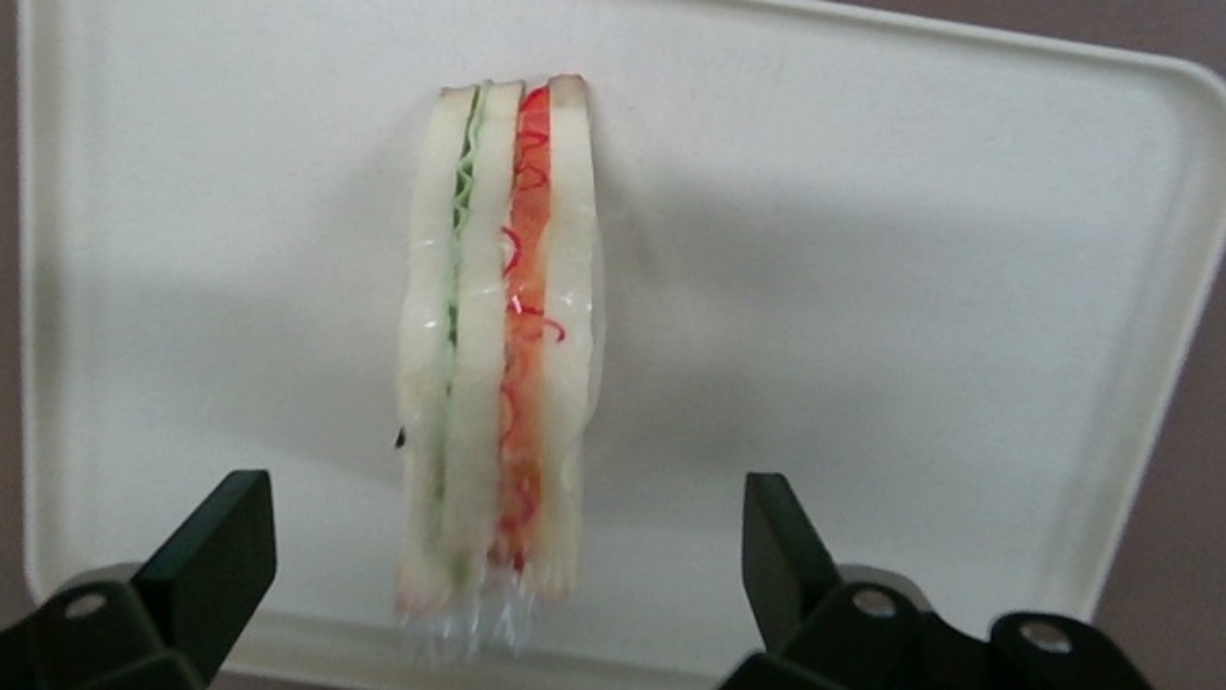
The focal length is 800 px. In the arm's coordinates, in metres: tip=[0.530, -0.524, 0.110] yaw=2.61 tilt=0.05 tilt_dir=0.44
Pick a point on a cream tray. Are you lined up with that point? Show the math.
Cream tray: at (859, 259)
Where the gripper would land: (524, 432)
Error right in the image: about 0.104 m
Error up in the image: about 0.021 m
Image right, in the arm's axes = (cos(yaw), sin(yaw)) = (cos(2.61), sin(2.61)) = (-0.862, 0.507)
Image up, in the arm's axes = (-sin(yaw), cos(yaw)) = (-0.507, -0.862)
Move = error right * image right + error up * image up = 0.104 * (-0.862, 0.507) + 0.021 * (-0.507, -0.862) = (-0.100, 0.035) m
New position = tip + move = (0.530, -0.524) + (-0.100, 0.035) = (0.430, -0.489) m
Length of the move = sqrt((-0.100)^2 + 0.035^2) = 0.106 m
Lined up (within 0.02 m)? 0.106 >= 0.02, so no
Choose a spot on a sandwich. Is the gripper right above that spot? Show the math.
Sandwich: at (502, 343)
Where the gripper would land: (524, 432)
Error right in the image: about -0.005 m
Error up in the image: about 0.020 m
Image right, in the arm's axes = (cos(yaw), sin(yaw)) = (cos(2.61), sin(2.61)) = (-0.862, 0.507)
Image up, in the arm's axes = (-sin(yaw), cos(yaw)) = (-0.507, -0.862)
Move = error right * image right + error up * image up = -0.005 * (-0.862, 0.507) + 0.020 * (-0.507, -0.862) = (-0.006, -0.020) m
New position = tip + move = (0.530, -0.524) + (-0.006, -0.020) = (0.524, -0.544) m
Length of the move = sqrt((-0.006)^2 + (-0.020)^2) = 0.021 m
Lined up (within 0.02 m)? 0.021 >= 0.02, so no
